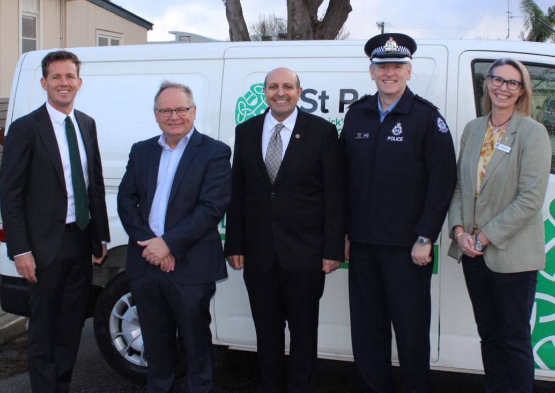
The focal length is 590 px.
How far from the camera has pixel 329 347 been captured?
357 cm

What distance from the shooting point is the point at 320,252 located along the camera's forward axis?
323cm

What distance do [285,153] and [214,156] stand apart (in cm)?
38

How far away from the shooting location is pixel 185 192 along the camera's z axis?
3.09m

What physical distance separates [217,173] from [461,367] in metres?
1.79

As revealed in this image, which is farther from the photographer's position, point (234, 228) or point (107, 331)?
point (107, 331)

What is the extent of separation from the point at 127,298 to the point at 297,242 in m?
1.32

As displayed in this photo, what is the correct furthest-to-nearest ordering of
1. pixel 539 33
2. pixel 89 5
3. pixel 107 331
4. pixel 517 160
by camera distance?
pixel 539 33, pixel 89 5, pixel 107 331, pixel 517 160

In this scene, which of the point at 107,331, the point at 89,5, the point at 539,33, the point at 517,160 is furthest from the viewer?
the point at 539,33

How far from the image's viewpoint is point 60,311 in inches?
135

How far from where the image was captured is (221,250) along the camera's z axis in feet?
10.7

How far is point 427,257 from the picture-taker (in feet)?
9.92

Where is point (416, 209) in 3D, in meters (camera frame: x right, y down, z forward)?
(0.72, 0.07, 3.08)

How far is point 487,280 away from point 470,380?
53.5 inches

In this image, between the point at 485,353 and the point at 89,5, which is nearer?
the point at 485,353

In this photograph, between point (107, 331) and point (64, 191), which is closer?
point (64, 191)

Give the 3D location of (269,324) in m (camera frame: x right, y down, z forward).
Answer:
(-0.04, 0.73, 3.38)

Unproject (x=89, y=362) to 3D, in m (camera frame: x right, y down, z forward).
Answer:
(-1.39, 1.23, 4.36)

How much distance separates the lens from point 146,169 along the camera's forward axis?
10.4ft

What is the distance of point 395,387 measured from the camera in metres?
3.46

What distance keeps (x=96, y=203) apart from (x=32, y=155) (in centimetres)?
44

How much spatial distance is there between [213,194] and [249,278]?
58 cm

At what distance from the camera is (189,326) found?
10.4 ft
